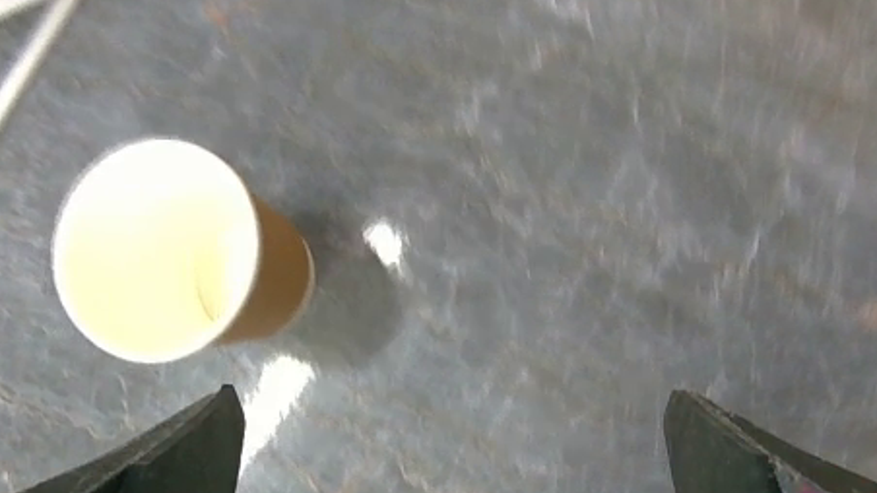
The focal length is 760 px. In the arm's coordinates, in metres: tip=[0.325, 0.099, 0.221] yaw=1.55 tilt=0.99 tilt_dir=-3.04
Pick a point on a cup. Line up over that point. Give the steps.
Cup: pixel (175, 264)
Where the gripper would land: (537, 403)
Gap right in the image ≈ -0.167 m
Gap up in the image ≈ 0.067 m
Image right, in the arm's axes = (cos(yaw), sin(yaw)) = (cos(1.55), sin(1.55)) = (0.021, 1.000)
Image up, in the arm's axes = (-sin(yaw), cos(yaw)) = (-1.000, 0.021)
Move = gap right × image right + gap up × image up = -0.167 × (0.021, 1.000) + 0.067 × (-1.000, 0.021) = (-0.071, -0.166) m
New position = tip + move = (0.325, 0.099) + (-0.071, -0.166) = (0.254, -0.067) m
Length of the move = √((-0.071)² + (-0.166)²) = 0.181 m
Lined up already (within 0.02 m)? 0.181 ≥ 0.02, so no
